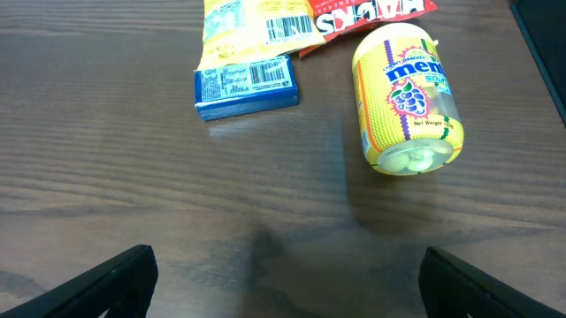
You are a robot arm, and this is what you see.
Q1. Confirm or deny: the blue Oreo pack at (246, 87) is wider than 90 mm.
A1. no

Q2. If I'm looking through this camera, how far away is the blue Oreo pack at (246, 87)?
A2. 214 mm

Q3. the depth at the yellow packet at (256, 29)?
A3. 235 mm

